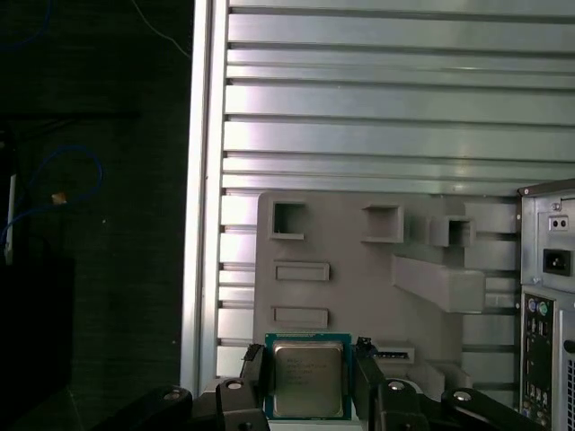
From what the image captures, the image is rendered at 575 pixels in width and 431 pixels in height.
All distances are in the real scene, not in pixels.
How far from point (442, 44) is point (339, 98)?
128 millimetres

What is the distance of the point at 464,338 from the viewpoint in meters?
0.377

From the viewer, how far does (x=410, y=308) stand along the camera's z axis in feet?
1.215

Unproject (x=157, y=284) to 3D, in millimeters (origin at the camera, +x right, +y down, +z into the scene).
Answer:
(-444, 220, 1226)

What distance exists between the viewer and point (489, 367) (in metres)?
0.376

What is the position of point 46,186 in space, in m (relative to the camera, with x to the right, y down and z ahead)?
(-0.849, -0.121, 1.247)

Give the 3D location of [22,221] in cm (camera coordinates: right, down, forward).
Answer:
(-93.0, 0.3, 124.3)

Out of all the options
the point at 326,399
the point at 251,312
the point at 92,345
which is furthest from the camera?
the point at 92,345

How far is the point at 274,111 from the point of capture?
384 millimetres

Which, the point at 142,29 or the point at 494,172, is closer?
the point at 494,172

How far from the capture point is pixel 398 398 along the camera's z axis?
0.339 feet

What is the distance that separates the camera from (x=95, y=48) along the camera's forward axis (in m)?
1.267

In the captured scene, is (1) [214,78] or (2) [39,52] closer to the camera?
(1) [214,78]

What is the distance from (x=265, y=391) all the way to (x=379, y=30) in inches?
15.22

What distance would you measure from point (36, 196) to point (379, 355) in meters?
1.343

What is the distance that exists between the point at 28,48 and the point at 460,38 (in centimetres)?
149.3

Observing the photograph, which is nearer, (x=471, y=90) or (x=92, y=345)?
(x=471, y=90)

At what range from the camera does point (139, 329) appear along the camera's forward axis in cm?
122.2

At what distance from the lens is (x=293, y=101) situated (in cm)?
38.4

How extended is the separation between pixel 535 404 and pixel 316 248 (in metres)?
0.263

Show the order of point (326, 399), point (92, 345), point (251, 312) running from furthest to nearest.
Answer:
point (92, 345), point (251, 312), point (326, 399)

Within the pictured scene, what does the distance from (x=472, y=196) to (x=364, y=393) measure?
323 mm

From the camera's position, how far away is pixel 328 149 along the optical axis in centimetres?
38.2
